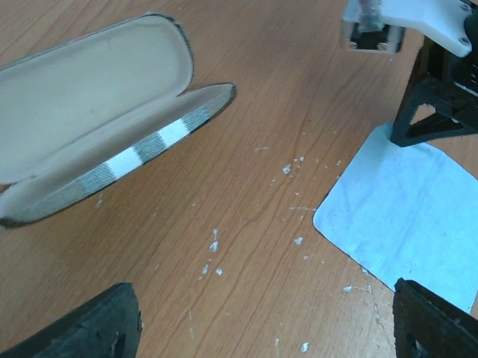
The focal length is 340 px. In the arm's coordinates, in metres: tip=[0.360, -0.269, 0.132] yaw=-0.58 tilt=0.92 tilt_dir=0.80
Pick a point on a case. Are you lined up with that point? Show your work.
Case: at (85, 110)
Going straight down, the gripper lands at: (216, 327)
Error right in the picture ≈ -0.100 m
Error up in the picture ≈ 0.134 m
Picture right, in the arm's axes = (cos(yaw), sin(yaw)) = (cos(-0.58), sin(-0.58)) = (0.836, -0.548)
Picture up, in the arm's axes = (-sin(yaw), cos(yaw)) = (0.548, 0.836)
Move = error right × picture right + error up × picture up = -0.100 × (0.836, -0.548) + 0.134 × (0.548, 0.836) = (-0.010, 0.167) m
New position = tip + move = (0.360, -0.269) + (-0.010, 0.167) = (0.350, -0.102) m
Distance to move = √((-0.010)² + 0.167²) = 0.167 m
Lined up (within 0.02 m)? 0.167 ≥ 0.02, so no
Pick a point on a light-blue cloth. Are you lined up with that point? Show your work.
Light-blue cloth: at (405, 211)
Going straight down, the gripper lands at: (216, 327)
Error right in the picture ≈ 0.147 m
Error up in the picture ≈ 0.086 m
Picture right, in the arm's axes = (cos(yaw), sin(yaw)) = (cos(-0.58), sin(-0.58)) = (0.836, -0.548)
Picture up, in the arm's axes = (-sin(yaw), cos(yaw)) = (0.548, 0.836)
Move = error right × picture right + error up × picture up = 0.147 × (0.836, -0.548) + 0.086 × (0.548, 0.836) = (0.170, -0.009) m
New position = tip + move = (0.360, -0.269) + (0.170, -0.009) = (0.530, -0.278) m
Distance to move = √(0.170² + (-0.009)²) = 0.170 m
Lined up (within 0.02 m)? 0.170 ≥ 0.02, so no
